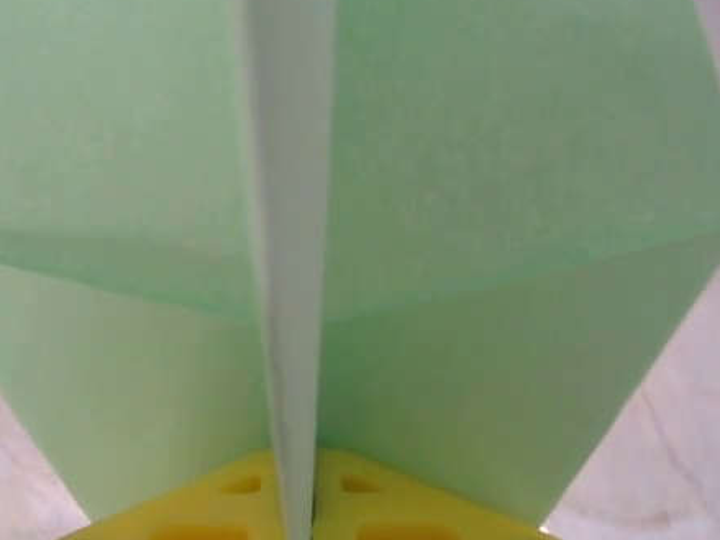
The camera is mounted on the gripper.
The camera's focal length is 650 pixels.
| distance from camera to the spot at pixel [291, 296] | 9.7 centimetres |
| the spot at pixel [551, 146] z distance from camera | 9.6 centimetres |
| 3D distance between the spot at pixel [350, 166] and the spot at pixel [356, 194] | 0.4 centimetres |
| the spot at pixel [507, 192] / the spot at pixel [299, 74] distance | 3.5 centimetres |
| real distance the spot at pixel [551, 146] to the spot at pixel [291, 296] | 4.4 centimetres |
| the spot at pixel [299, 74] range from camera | 9.4 centimetres |
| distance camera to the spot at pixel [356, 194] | 9.4 centimetres |
